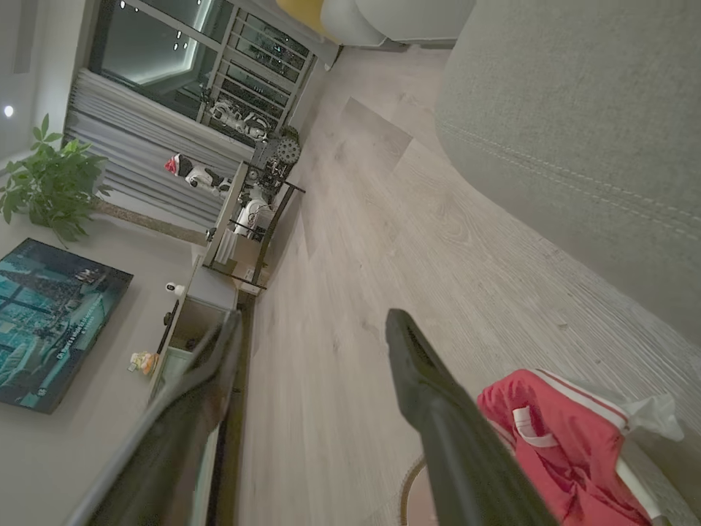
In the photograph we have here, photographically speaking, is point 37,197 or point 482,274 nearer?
point 482,274

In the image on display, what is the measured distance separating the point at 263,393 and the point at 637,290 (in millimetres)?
1728

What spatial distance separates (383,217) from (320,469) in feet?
2.621

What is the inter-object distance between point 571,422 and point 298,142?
318.7cm

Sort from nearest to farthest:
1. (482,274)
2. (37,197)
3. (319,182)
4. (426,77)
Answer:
1. (482,274)
2. (426,77)
3. (319,182)
4. (37,197)

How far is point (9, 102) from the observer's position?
9.485 feet

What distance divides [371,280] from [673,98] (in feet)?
3.246

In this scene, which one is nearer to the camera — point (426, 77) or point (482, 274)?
point (482, 274)

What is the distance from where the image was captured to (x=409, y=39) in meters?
1.241

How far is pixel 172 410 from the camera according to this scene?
8.0cm

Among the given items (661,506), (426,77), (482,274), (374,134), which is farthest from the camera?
(374,134)

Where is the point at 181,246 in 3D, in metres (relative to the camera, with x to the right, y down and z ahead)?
(-1.508, -0.141, 3.108)

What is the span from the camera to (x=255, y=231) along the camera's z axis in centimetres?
278.9

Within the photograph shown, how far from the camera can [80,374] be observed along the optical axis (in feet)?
6.131

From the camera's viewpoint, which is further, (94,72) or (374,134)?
(94,72)

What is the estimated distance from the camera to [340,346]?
1197 millimetres

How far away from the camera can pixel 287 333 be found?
1.736 meters

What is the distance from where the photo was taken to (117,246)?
9.085 ft

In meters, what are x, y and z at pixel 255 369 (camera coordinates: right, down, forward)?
(-0.540, 0.610, 2.029)

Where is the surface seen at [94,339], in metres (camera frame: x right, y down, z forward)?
(-1.531, 0.461, 2.023)

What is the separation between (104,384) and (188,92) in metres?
2.861

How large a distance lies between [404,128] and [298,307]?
0.912 meters

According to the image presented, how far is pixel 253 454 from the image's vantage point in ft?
5.148
